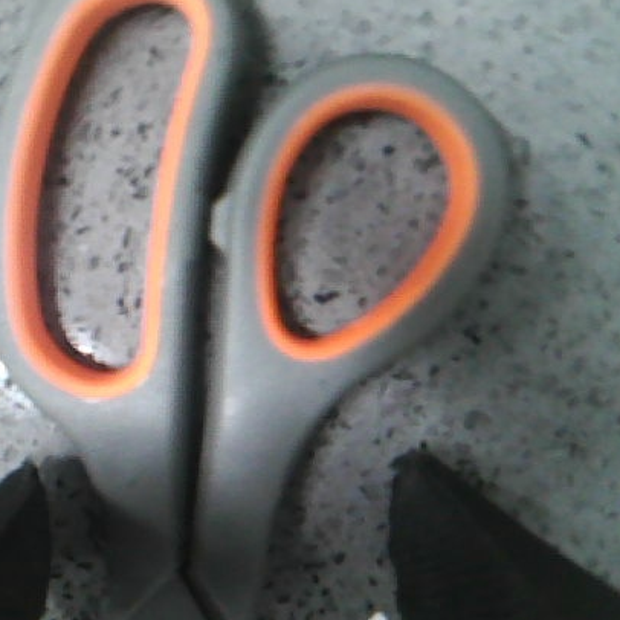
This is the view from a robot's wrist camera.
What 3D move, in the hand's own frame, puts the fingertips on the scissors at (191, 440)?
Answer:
For the jaws to reach the scissors at (191, 440), they need to travel 0.2 inches to the left, 0.4 inches up and 0.3 inches forward.
